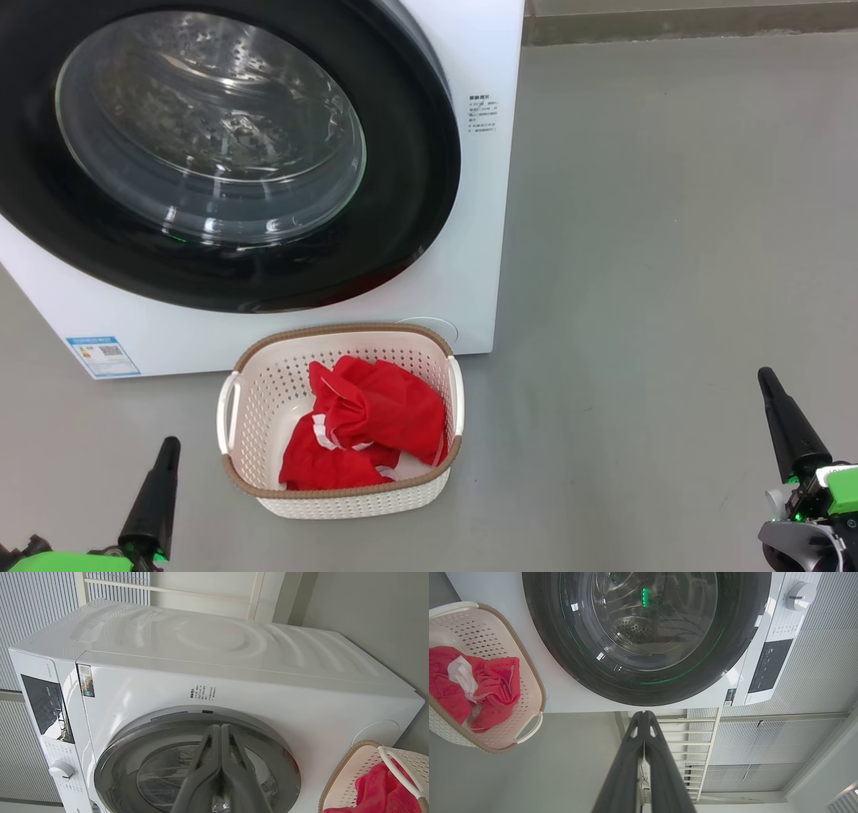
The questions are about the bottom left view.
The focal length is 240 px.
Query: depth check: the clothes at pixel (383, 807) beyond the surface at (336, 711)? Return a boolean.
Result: false
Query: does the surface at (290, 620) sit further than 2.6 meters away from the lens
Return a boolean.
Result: false
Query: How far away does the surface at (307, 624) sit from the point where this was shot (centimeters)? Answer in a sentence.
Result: The surface at (307, 624) lies at roughly 103.6 centimeters from the camera.
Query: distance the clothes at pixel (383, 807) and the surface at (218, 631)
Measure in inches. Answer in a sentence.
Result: The vector from the clothes at pixel (383, 807) to the surface at (218, 631) has a length of 19.8 inches.
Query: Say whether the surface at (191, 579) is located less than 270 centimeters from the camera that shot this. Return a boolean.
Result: true
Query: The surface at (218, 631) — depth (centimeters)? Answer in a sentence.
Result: The surface at (218, 631) is at a depth of 62.9 centimeters.
